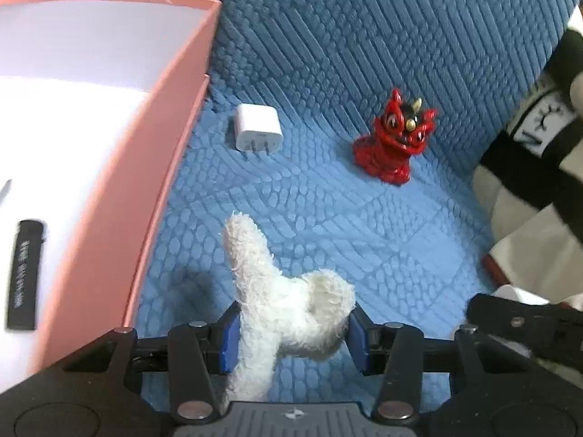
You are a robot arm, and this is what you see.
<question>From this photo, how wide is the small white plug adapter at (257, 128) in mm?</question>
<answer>~44 millimetres</answer>
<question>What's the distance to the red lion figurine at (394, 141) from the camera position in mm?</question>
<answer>~314 millimetres</answer>
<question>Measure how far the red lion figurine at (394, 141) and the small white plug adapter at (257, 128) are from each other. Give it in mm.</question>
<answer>~132 millimetres</answer>
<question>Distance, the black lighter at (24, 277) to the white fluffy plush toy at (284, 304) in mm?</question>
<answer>~181 millimetres</answer>
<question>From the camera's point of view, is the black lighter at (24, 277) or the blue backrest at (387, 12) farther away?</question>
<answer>the blue backrest</answer>
